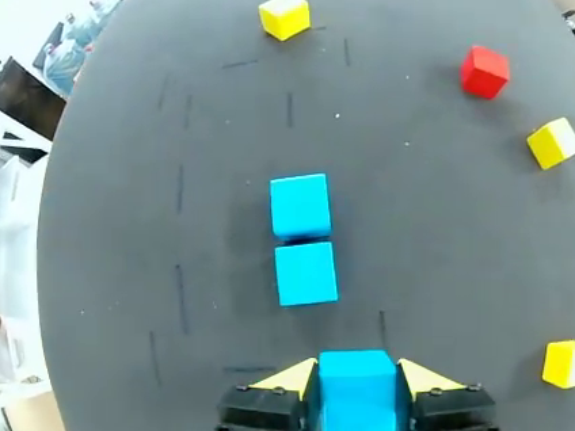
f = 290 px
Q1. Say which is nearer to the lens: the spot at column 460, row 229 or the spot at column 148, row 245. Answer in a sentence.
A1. Of the spot at column 460, row 229 and the spot at column 148, row 245, the lower depth value goes to the spot at column 460, row 229.

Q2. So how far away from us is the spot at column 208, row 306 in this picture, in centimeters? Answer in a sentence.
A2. The camera is separated from the spot at column 208, row 306 by 17.7 centimeters.

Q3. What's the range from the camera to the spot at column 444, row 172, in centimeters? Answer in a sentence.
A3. The range from the camera to the spot at column 444, row 172 is 17.1 centimeters.

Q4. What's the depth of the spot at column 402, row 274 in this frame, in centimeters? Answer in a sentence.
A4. The camera sees the spot at column 402, row 274 at a depth of 16.1 centimeters.

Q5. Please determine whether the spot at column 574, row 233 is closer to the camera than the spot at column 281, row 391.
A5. no

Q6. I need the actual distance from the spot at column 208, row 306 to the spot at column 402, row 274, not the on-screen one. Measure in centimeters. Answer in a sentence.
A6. The spot at column 402, row 274 lies at a distance from the spot at column 208, row 306 of about 12.7 centimeters.

